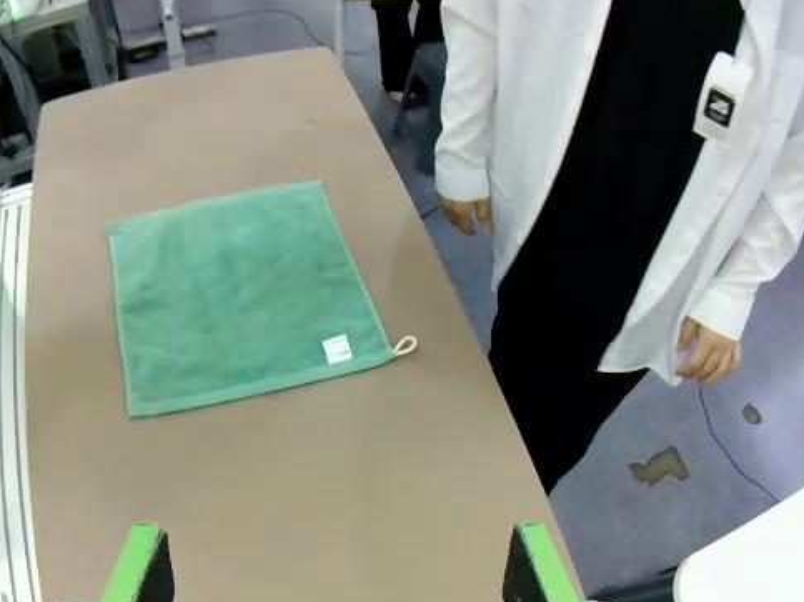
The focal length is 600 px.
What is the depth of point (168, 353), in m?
0.765
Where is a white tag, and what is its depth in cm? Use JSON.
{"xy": [338, 351], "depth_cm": 76.6}
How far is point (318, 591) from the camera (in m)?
0.627
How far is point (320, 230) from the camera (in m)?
0.864
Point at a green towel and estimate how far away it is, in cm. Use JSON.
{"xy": [242, 298], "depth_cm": 80.5}
